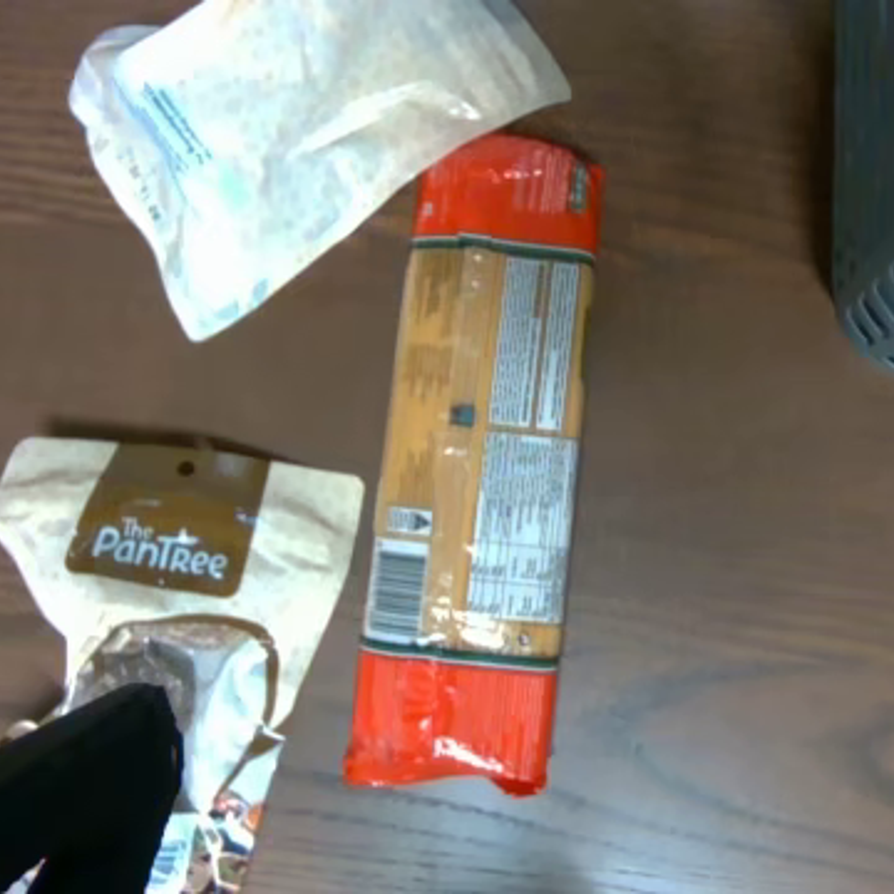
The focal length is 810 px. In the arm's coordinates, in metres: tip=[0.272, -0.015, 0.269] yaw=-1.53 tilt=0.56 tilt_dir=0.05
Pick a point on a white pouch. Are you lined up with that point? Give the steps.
White pouch: at (266, 110)
Going straight down, the gripper lands at: (557, 586)
Offset right in the picture ≈ -0.131 m
Offset up in the picture ≈ 0.209 m
Picture right, in the arm's axes = (cos(yaw), sin(yaw)) = (cos(-1.53), sin(-1.53)) = (0.041, -0.999)
Picture up, in the arm's axes = (-sin(yaw), cos(yaw)) = (0.999, 0.041)
Move = offset right · picture right + offset up · picture up = -0.131 · (0.041, -0.999) + 0.209 · (0.999, 0.041) = (0.203, 0.139) m
Target = tip + move = (0.272, -0.015) + (0.203, 0.139) = (0.475, 0.124) m
Length of the move = √(0.203² + 0.139²) = 0.246 m
Lined up (within 0.02 m)? 0.246 ≥ 0.02, so no
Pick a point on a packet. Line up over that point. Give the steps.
Packet: at (455, 711)
Going straight down, the gripper lands at: (557, 586)
Offset right in the picture ≈ -0.043 m
Offset up in the picture ≈ -0.052 m
Picture right, in the arm's axes = (cos(yaw), sin(yaw)) = (cos(-1.53), sin(-1.53)) = (0.041, -0.999)
Picture up, in the arm's axes = (-sin(yaw), cos(yaw)) = (0.999, 0.041)
Move = offset right · picture right + offset up · picture up = -0.043 · (0.041, -0.999) + (-0.052) · (0.999, 0.041) = (-0.054, 0.041) m
Target = tip + move = (0.272, -0.015) + (-0.054, 0.041) = (0.218, 0.026) m
Length of the move = √((-0.054)² + 0.041²) = 0.068 m
Lined up already (within 0.02 m)? 0.068 ≥ 0.02, so no
